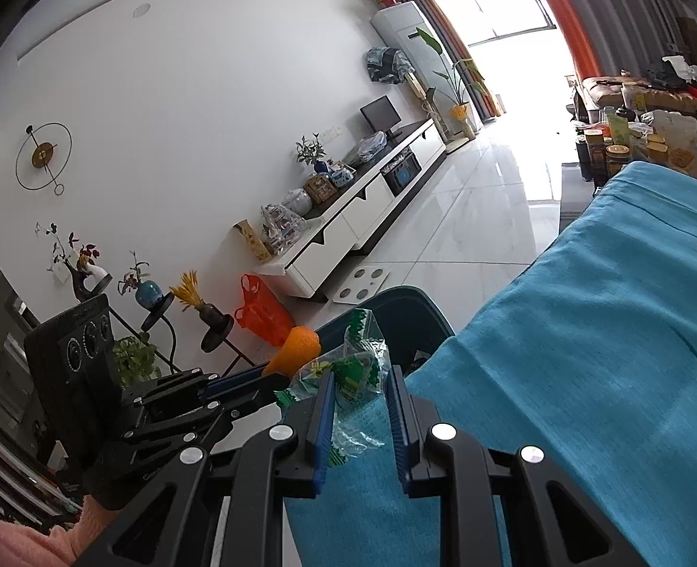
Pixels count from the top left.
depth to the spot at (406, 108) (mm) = 2561
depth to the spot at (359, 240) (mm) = 1798
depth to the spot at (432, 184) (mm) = 2168
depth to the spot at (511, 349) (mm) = 145
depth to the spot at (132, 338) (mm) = 1124
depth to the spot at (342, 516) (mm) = 120
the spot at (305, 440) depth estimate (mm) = 73
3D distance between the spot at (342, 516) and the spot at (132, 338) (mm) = 1451
